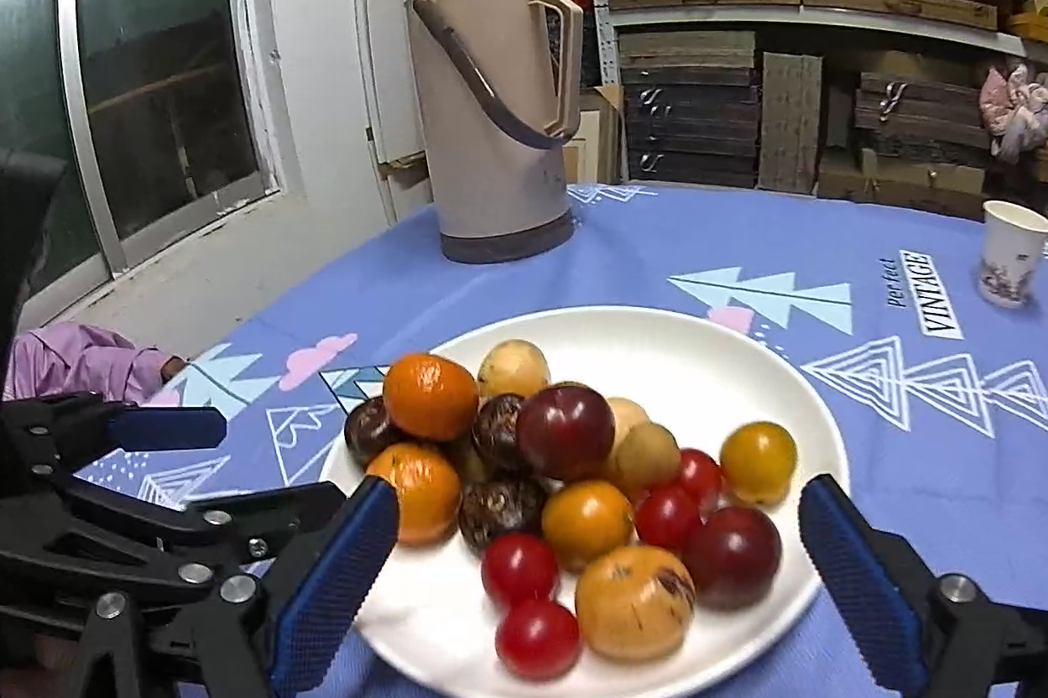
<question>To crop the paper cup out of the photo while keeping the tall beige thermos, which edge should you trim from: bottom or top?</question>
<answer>bottom</answer>
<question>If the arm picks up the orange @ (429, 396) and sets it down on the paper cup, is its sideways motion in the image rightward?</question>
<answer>yes</answer>
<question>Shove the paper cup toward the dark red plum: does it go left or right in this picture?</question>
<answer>left</answer>
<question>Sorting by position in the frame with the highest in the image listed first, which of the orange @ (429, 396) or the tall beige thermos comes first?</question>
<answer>the tall beige thermos</answer>
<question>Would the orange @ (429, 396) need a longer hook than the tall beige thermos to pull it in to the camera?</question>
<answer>no</answer>
